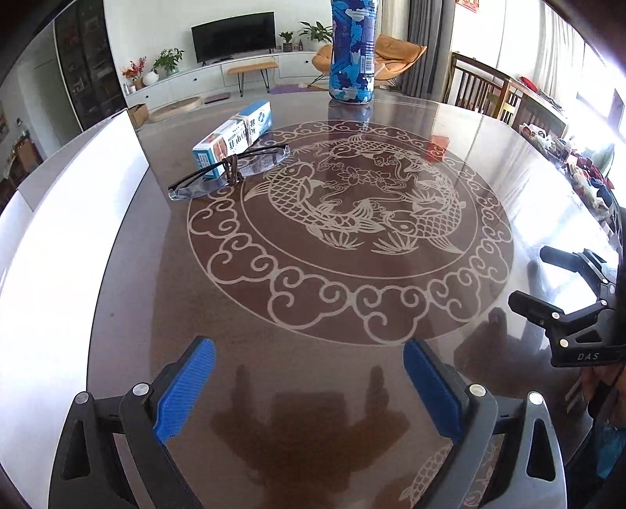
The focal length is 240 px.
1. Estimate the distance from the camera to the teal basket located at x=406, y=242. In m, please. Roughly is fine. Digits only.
not found
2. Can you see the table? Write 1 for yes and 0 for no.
1
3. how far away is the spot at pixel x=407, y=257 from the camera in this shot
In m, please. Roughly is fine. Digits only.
0.18
